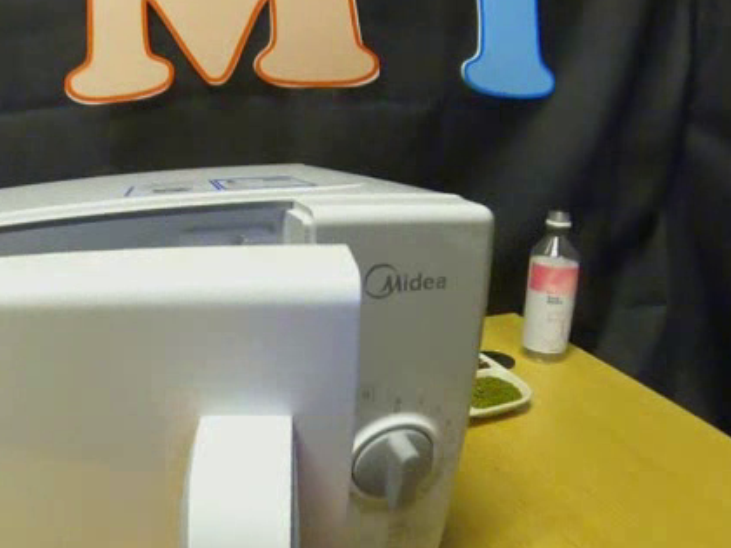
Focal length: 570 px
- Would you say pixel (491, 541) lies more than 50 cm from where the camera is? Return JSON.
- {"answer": false}
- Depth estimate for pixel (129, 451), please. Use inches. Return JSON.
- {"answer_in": 4.3}
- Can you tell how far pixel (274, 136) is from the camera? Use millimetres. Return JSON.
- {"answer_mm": 583}
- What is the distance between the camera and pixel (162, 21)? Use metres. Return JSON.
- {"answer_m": 0.509}
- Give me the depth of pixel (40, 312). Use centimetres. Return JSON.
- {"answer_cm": 9.8}
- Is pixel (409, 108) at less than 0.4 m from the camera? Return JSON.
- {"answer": false}
